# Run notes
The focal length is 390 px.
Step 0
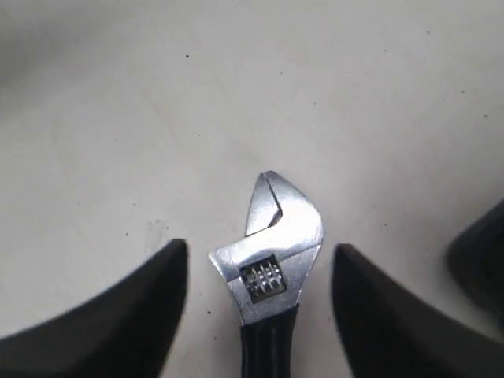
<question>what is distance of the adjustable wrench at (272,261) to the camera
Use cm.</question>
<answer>17.0</answer>
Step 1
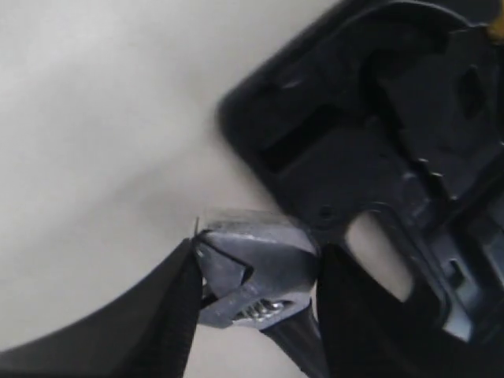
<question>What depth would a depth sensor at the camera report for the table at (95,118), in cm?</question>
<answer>16.7</answer>
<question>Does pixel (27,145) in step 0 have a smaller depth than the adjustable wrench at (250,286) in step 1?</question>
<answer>no</answer>
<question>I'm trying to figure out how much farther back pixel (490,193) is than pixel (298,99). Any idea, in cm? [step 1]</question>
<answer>5.0</answer>
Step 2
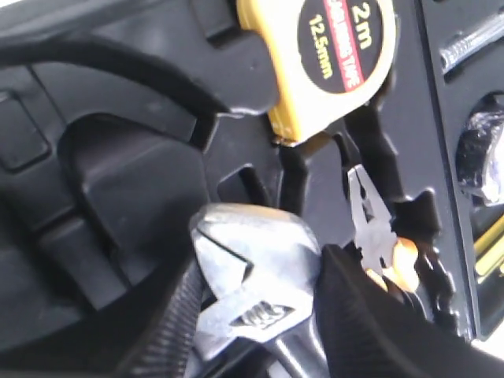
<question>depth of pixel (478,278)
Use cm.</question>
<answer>23.7</answer>
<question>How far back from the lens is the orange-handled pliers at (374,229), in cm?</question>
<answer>18.1</answer>
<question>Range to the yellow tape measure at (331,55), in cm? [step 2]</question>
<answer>13.2</answer>
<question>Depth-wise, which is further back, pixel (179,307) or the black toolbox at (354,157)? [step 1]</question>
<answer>black toolbox at (354,157)</answer>
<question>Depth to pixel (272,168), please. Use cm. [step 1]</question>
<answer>16.6</answer>
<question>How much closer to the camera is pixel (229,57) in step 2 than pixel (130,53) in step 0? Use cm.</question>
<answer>8.8</answer>
